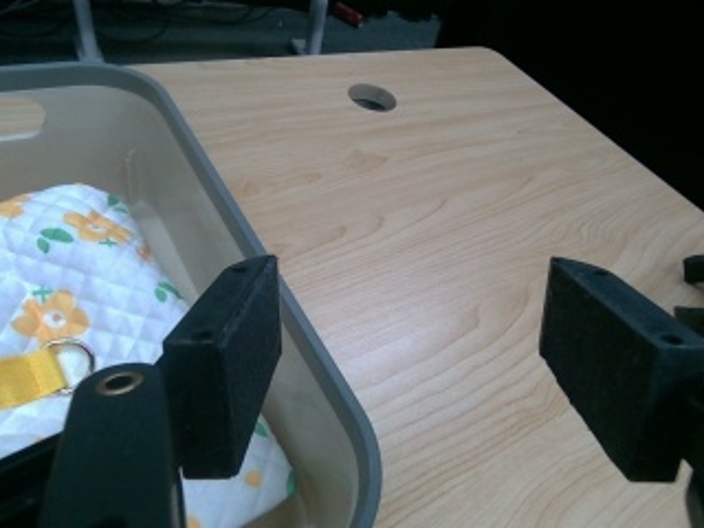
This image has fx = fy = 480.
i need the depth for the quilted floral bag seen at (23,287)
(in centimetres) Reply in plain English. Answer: Looking through the camera, the quilted floral bag seen at (23,287) is about 21.7 cm away.
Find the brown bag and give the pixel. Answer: No brown bag in view, so I can't say.
